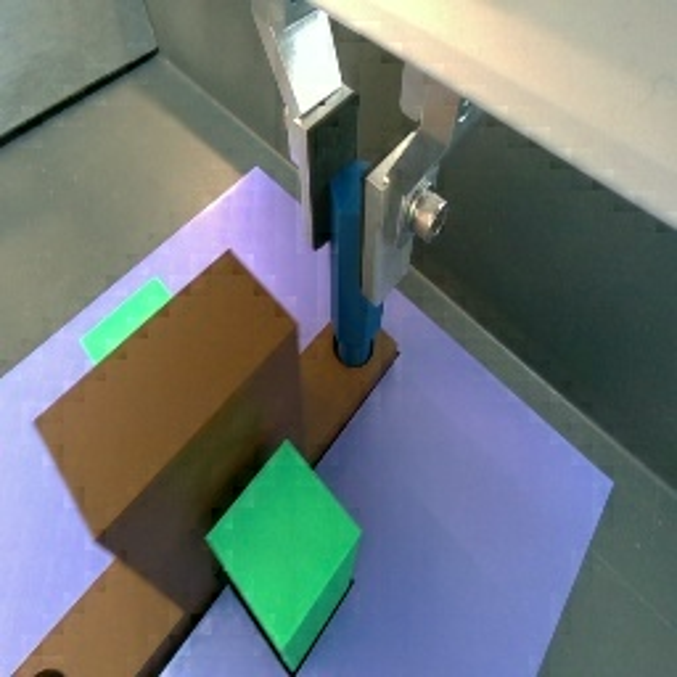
Is the spot at <437, 416> nearer to the point the photo was taken from than the spot at <479, 643>?
nope
Distance of the spot at <313, 210> from the lens, in mm? Tell me briefly.
That's 142 mm.
How far into the scene is the spot at <625, 575>, counting from the camera, in mm? Tell me briefly.
Looks like 211 mm.
From the camera, how far is the spot at <331, 548>, in mm? Tell me briefly.
110 mm, roughly.
Tell me the distance from the viewpoint to the spot at <580, 630>. Measure in mm. Tell me briefly.
Close to 199 mm.
Using depth, how far is the spot at <479, 643> from the spot at <313, 210>, in mm? Tell me briefly.
That's roughly 131 mm.
Please report the distance between the lens and the spot at <667, 355>. Measure in mm. Tell me briefly.
It's about 212 mm away.
